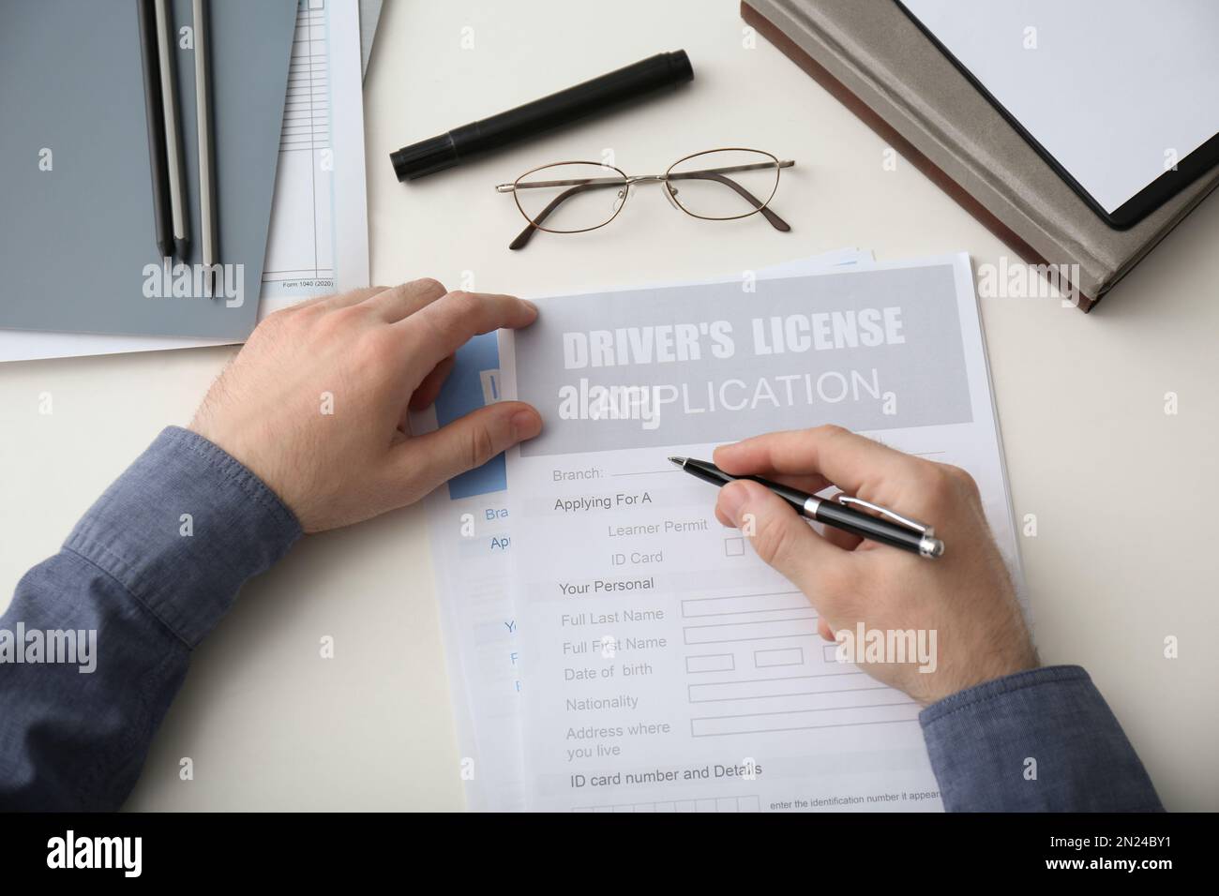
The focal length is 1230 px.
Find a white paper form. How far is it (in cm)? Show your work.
Pixel: (691, 587)
Endpoints: (638, 806), (799, 279)
Size in pixels = √((799 - 638)² + (806 - 279)²) = 551 px
Physical size ≈ 24.5 cm
Distance = focal length · physical size / size in pixels = 1230 · 24.5 / 551 = 54.7 cm
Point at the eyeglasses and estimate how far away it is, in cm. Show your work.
Pixel: (612, 187)
Endpoints: (498, 190), (792, 163)
Size in pixels = √((792 - 498)² + (190 - 163)²) = 295 px
Physical size ≈ 14.3 cm
Distance = focal length · physical size / size in pixels = 1230 · 14.3 / 295 = 59.6 cm
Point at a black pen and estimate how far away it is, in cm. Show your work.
Pixel: (835, 511)
Endpoints: (669, 460), (942, 545)
Size in pixels = √((942 - 669)² + (545 - 460)²) = 286 px
Physical size ≈ 11.6 cm
Distance = focal length · physical size / size in pixels = 1230 · 11.6 / 286 = 49.9 cm
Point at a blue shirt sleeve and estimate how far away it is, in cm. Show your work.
Pixel: (1034, 746)
Endpoints: (925, 729), (1141, 763)
Size in pixels = √((1141 - 925)² + (763 - 729)²) = 219 px
Physical size ≈ 8.7 cm
Distance = focal length · physical size / size in pixels = 1230 · 8.7 / 219 = 48.9 cm
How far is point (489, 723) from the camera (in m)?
0.532
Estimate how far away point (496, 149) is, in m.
0.594
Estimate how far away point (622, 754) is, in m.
0.525
